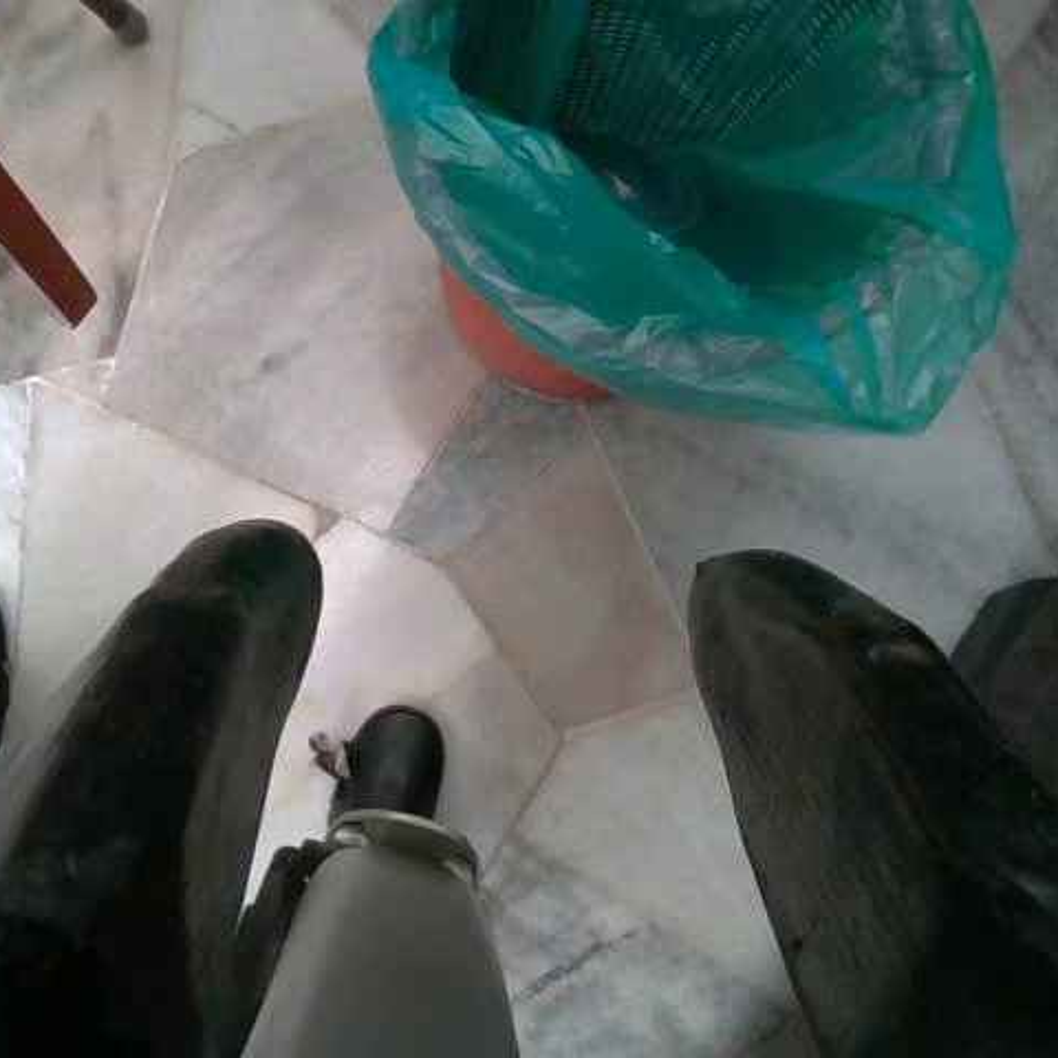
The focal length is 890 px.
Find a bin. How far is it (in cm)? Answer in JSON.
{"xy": [697, 199], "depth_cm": 60.9}
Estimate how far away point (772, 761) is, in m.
0.082
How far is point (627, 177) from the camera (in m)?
0.616
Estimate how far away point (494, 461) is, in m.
0.659
